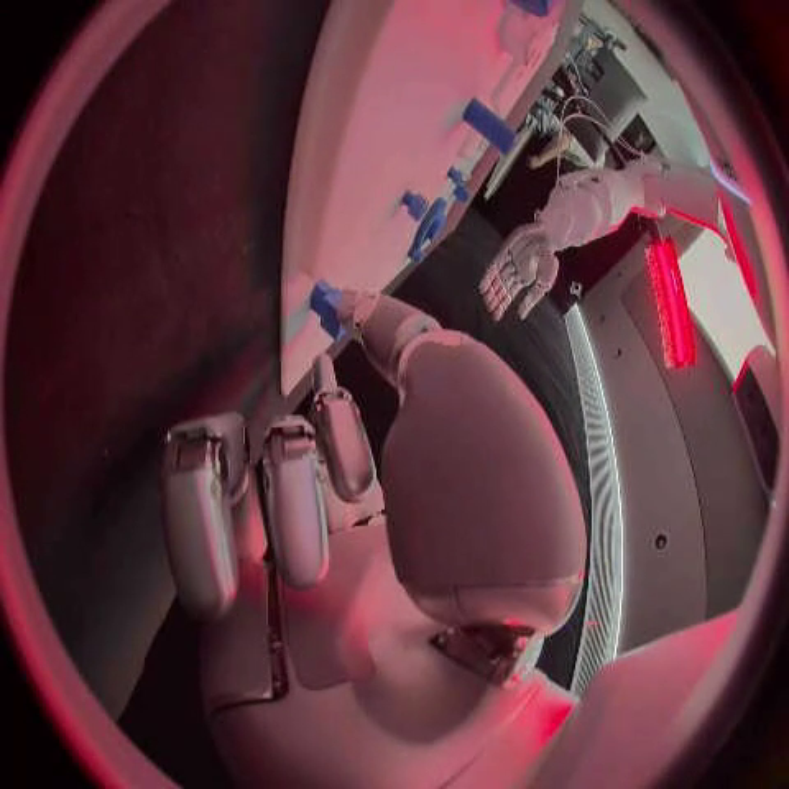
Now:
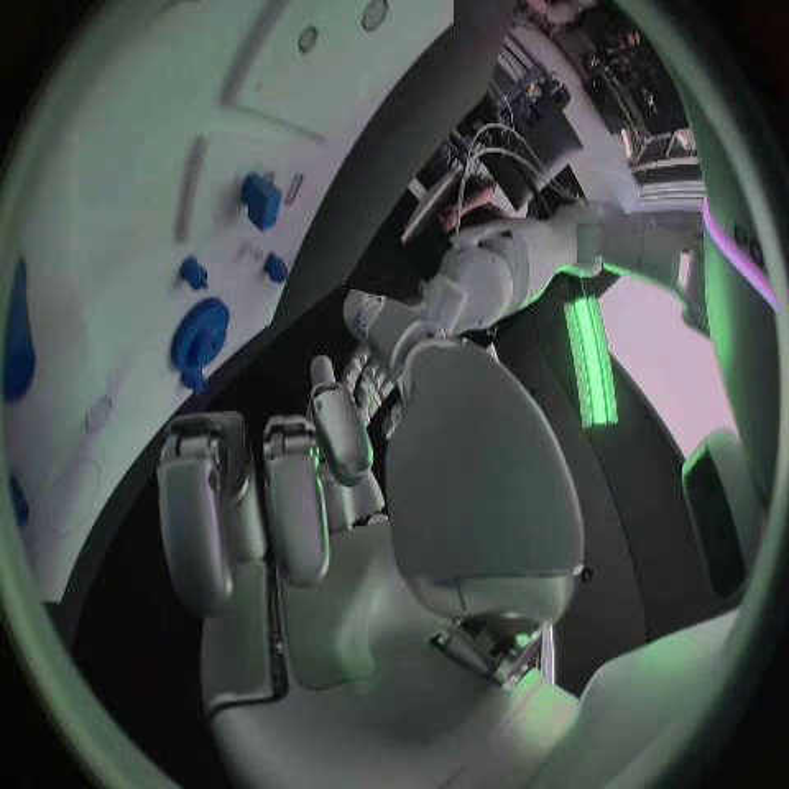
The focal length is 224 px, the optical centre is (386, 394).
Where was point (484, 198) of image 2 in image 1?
[560, 151]
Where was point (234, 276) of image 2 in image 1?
[449, 190]
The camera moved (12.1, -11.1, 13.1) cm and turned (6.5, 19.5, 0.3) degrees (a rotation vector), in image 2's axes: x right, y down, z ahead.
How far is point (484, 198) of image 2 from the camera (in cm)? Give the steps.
Same point in image 1: (560, 151)
Lens distortion: too large to triangulate
Depth by eye: about 129.1 cm
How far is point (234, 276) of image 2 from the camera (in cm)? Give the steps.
Same point in image 1: (449, 190)
Lens distortion: too large to triangulate
Depth by eye: about 15.3 cm
